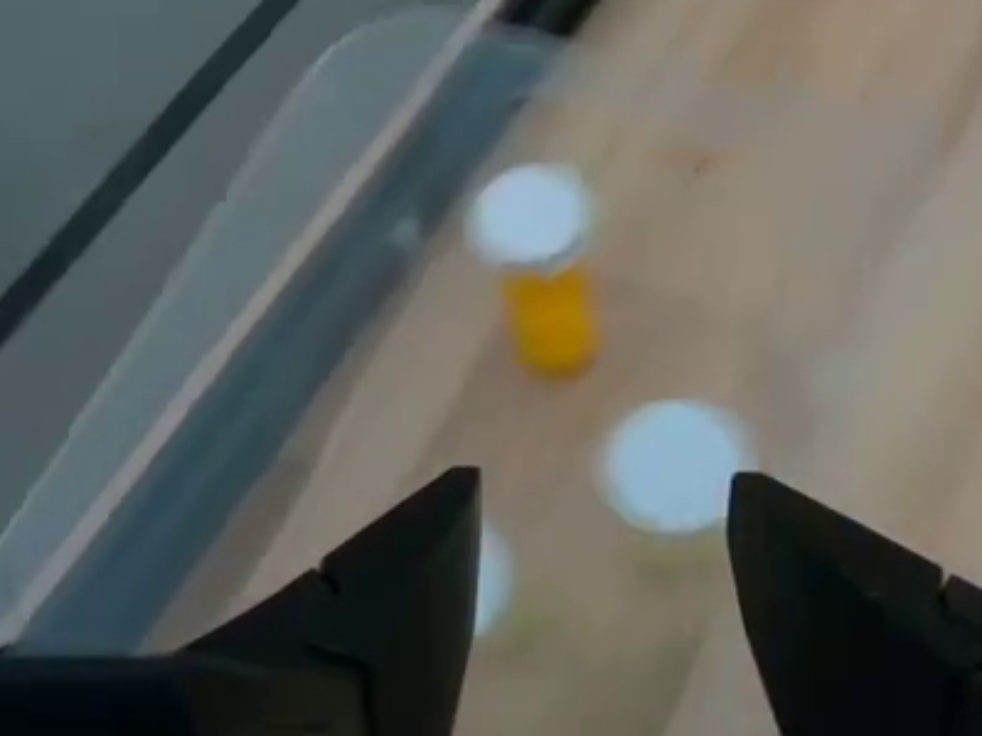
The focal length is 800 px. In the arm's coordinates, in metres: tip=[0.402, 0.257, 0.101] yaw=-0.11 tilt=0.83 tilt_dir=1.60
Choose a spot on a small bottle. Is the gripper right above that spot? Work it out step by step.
Small bottle: pixel (527, 225)
Going straight down, the gripper lands at: (650, 630)
Error right in the picture ≈ -0.019 m
Error up in the picture ≈ 0.073 m
Picture right, in the arm's axes = (cos(yaw), sin(yaw)) = (cos(-0.11), sin(-0.11)) = (0.994, -0.110)
Picture up, in the arm's axes = (-sin(yaw), cos(yaw)) = (0.110, 0.994)
Move = error right · picture right + error up · picture up = -0.019 · (0.994, -0.110) + 0.073 · (0.110, 0.994) = (-0.011, 0.075) m
Goal = tip + move = (0.402, 0.257) + (-0.011, 0.075) = (0.391, 0.332) m
Distance to move = √((-0.011)² + 0.075²) = 0.076 m
Lined up (within 0.02 m)? 0.076 ≥ 0.02, so no
